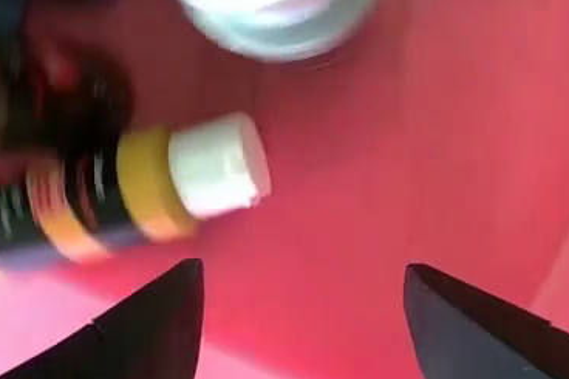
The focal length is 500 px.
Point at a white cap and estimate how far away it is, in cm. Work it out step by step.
Pixel: (218, 166)
Edge pixels: (173, 183), (263, 153)
Apparent size = √((263 - 173)² + (183 - 153)²) = 95 px
Actual size ≈ 2.6 cm
Depth = focal length · actual size / apparent size = 500 · 2.6 / 95 = 13.7 cm
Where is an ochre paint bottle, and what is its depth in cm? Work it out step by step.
Pixel: (109, 198)
Edge pixels: (92, 152), (117, 248)
Apparent size = √((117 - 92)² + (248 - 152)²) = 99 px
Actual size ≈ 2.8 cm
Depth = focal length · actual size / apparent size = 500 · 2.8 / 99 = 14.1 cm
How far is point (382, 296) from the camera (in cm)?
16.4
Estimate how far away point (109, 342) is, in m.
0.069
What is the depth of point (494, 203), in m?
0.152
